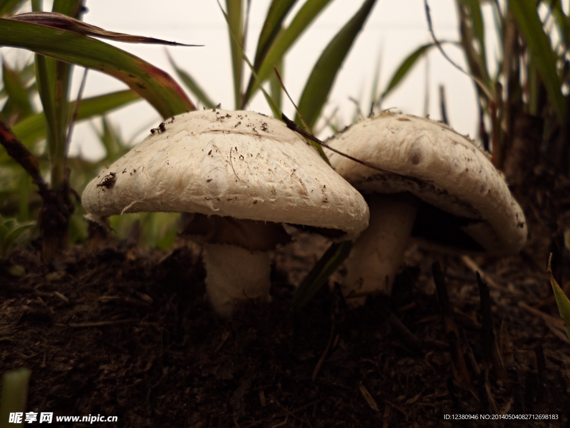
What is the distance between the camera and point x=93, y=105?
197 mm
What is the distance between the camera and the grass blade at x=87, y=27?
127 mm
What is the distance between the camera and the second mushroom at x=421, y=197?
154 mm
What is the distance between the camera and the blade of grass in front of mushroom at x=321, y=272?
157 mm
